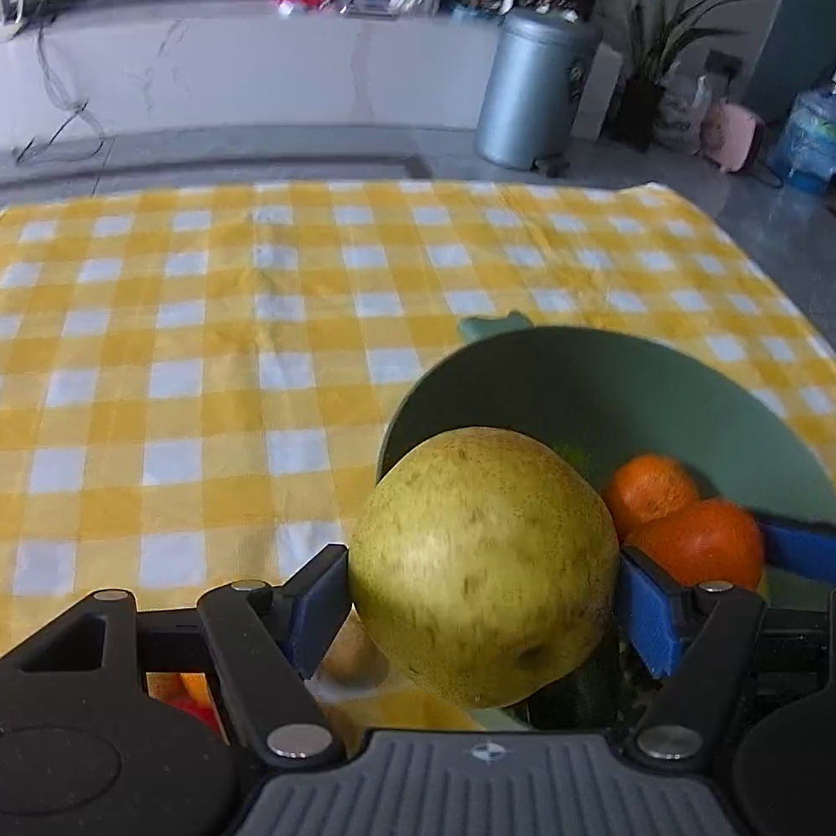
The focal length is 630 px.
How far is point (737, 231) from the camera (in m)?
1.612
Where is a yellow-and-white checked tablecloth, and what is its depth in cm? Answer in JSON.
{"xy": [62, 368], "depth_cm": 29.2}
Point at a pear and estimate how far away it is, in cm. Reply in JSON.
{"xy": [480, 562], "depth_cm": 11.7}
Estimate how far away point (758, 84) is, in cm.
206.7
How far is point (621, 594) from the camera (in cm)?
13.1
